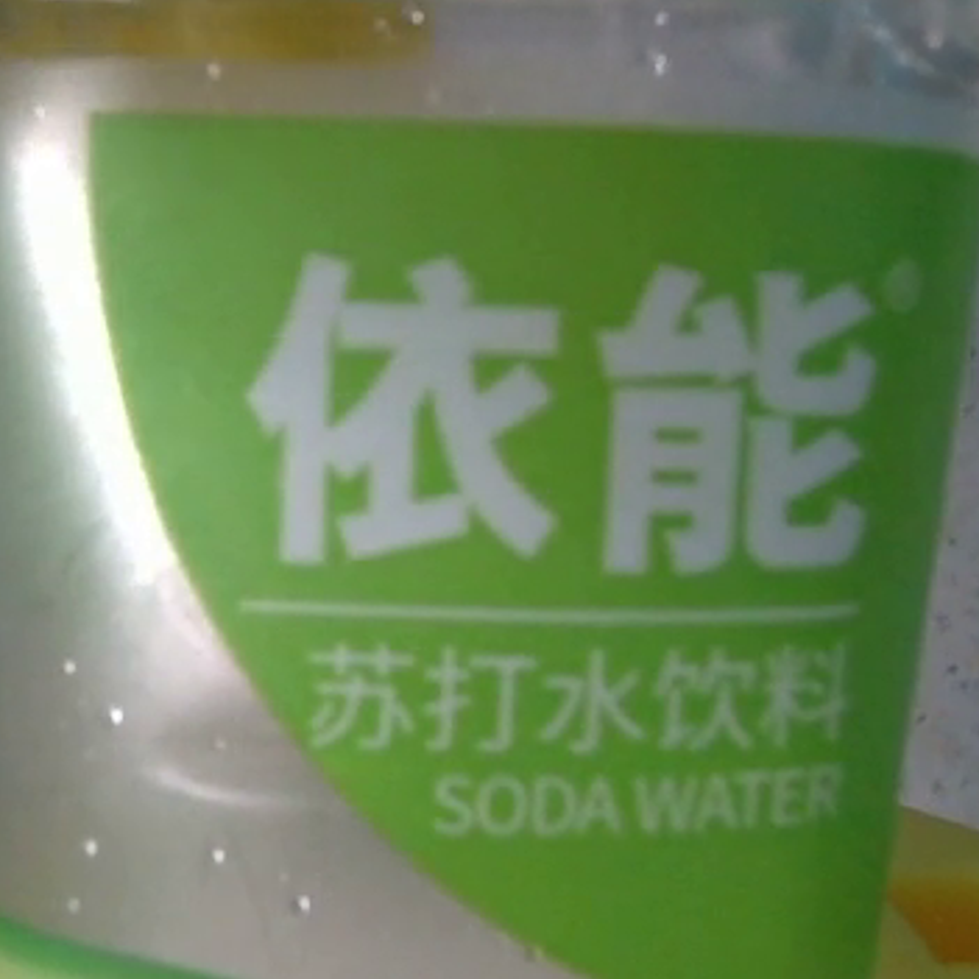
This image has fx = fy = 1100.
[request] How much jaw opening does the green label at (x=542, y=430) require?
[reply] 0.039 m
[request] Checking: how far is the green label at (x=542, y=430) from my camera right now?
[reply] 0.051 m
